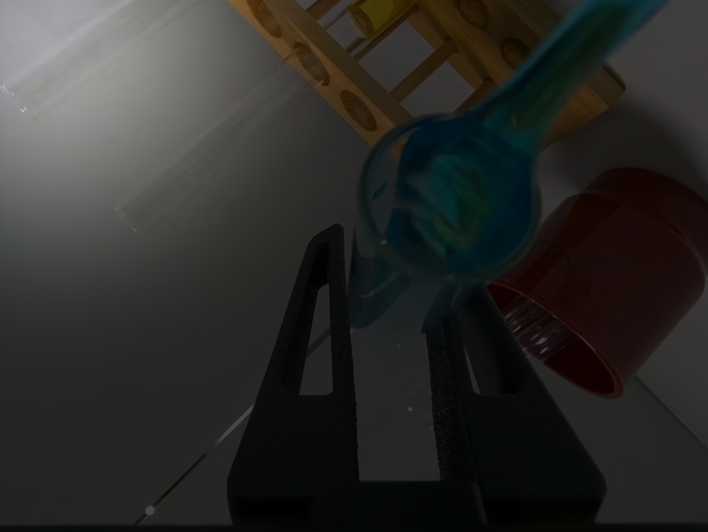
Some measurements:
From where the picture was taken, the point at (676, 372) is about 38.1 cm away.
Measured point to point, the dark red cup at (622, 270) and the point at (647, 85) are 7.8 cm apart.
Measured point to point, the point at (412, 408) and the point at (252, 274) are 17.6 cm apart.
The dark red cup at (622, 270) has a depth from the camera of 21.9 cm.
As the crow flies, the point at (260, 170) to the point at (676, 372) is 36.5 cm.
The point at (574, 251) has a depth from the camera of 22.7 cm.
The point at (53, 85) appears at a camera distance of 40.2 cm.
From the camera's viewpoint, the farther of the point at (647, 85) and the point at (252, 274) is the point at (252, 274).
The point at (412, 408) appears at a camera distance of 42.1 cm.
